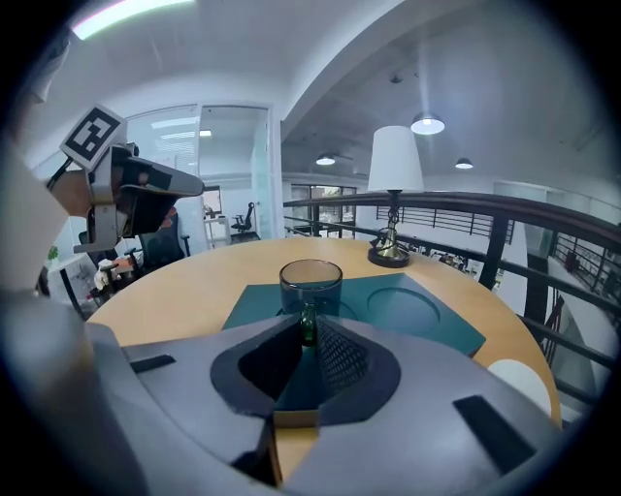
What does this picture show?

A wide-angle view from a gripper over a round wooden table with a dark green mat, a glass cup and a table lamp, in an office-like space with a railing behind.

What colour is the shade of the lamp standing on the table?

White

From the camera, how far is the white shade at (396, 162)? Use m. A rough figure will do.

0.3

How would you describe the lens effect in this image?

Strong fisheye distortion with dark corners

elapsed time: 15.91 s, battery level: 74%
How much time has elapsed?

15.91 s

I need to know which of the point at (236, 183) and the tray at (432, 325) is farther from the camera.

point at (236, 183)

